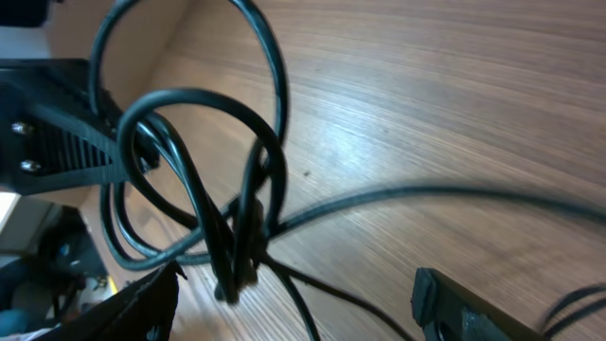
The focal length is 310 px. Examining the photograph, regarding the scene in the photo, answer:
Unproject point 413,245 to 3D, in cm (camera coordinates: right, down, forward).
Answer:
(12.7, 8.6, 34.4)

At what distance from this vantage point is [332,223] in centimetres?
40.8

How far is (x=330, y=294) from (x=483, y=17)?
38.9 centimetres

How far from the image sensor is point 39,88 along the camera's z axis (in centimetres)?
15.0

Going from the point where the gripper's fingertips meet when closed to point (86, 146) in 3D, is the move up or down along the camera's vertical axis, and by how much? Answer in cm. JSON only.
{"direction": "up", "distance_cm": 4.6}

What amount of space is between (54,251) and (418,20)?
2559mm

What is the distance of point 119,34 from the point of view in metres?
0.761

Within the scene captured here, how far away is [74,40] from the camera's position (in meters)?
0.704

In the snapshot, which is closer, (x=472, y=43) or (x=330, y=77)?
(x=472, y=43)

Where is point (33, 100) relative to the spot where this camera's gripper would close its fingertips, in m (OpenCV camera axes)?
(-0.125, -0.067, 0.048)

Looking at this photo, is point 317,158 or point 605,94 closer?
point 605,94

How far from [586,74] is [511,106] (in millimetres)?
66

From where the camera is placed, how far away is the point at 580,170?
0.281 m

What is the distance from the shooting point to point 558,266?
271mm

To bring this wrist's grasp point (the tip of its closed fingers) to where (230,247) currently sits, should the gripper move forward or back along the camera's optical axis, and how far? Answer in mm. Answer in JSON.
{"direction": "forward", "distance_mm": 33}

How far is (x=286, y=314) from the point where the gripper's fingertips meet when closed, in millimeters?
352

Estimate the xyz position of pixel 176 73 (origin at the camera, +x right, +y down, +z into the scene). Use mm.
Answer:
(-310, -241, 767)

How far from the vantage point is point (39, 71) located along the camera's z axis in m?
0.160

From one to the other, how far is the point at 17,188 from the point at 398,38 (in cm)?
44.3

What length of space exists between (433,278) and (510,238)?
0.272 meters

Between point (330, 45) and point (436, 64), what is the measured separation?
7.06 inches

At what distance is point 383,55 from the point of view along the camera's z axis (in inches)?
17.32

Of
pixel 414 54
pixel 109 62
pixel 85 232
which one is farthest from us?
pixel 85 232

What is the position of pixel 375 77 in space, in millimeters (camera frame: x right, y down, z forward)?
(107, -131, 437)

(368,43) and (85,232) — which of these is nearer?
(368,43)

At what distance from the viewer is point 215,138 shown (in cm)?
60.2

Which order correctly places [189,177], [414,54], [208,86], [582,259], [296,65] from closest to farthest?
[189,177]
[582,259]
[414,54]
[296,65]
[208,86]
